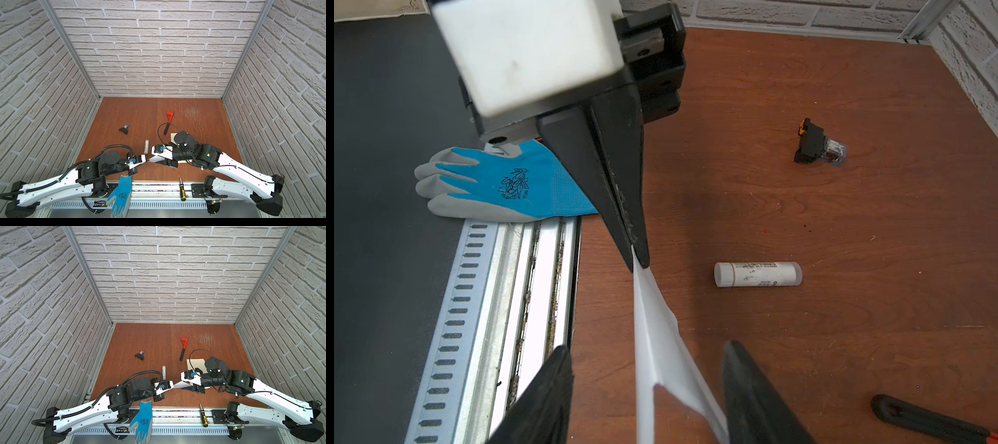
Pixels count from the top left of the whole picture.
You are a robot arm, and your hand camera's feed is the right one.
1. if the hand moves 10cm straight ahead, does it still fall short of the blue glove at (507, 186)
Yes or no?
yes
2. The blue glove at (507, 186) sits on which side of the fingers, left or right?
Looks like left.
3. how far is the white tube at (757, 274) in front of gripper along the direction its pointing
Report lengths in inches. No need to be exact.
8in along the approach axis.
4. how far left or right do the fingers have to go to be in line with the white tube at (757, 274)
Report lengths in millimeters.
Roughly 129mm to the right for the white tube at (757, 274).
